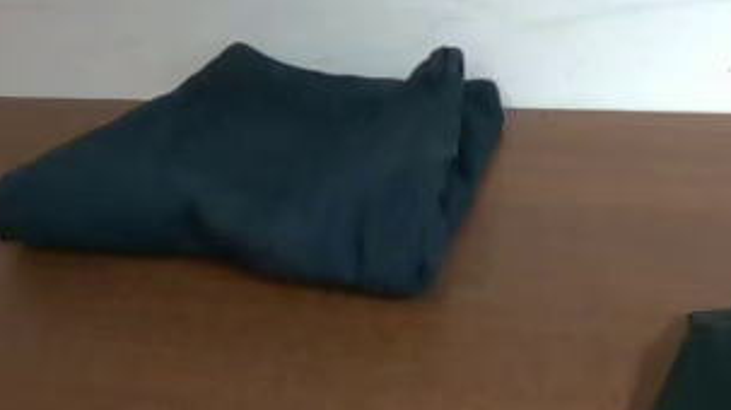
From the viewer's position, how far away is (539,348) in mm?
373

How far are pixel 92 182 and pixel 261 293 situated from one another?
12.1 cm

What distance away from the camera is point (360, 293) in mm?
422

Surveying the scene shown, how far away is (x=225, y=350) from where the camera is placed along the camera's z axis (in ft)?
1.274

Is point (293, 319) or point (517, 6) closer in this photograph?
point (293, 319)

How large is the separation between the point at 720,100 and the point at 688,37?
2.32 inches

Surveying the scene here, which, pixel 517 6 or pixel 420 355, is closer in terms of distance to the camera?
pixel 420 355

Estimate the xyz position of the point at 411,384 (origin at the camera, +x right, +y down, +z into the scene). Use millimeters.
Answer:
(22, 82, 358)

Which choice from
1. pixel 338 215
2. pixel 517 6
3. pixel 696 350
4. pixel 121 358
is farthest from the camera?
pixel 517 6

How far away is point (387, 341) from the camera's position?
387 mm

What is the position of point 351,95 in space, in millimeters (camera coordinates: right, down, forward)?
(-9, -80, 576)

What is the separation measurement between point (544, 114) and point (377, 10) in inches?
6.06

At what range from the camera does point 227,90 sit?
578mm

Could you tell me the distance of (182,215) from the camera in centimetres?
44.3

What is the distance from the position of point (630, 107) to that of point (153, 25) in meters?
0.392

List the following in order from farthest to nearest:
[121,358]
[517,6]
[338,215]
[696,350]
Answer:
[517,6] > [338,215] > [121,358] > [696,350]

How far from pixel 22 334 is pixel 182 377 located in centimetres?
9.8

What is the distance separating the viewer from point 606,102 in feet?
1.998

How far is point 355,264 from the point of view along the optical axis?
1.347ft

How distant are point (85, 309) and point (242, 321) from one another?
0.088 m

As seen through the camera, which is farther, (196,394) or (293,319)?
(293,319)

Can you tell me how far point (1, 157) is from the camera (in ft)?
1.982

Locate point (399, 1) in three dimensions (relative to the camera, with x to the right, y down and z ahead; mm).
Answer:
(27, -156, 601)
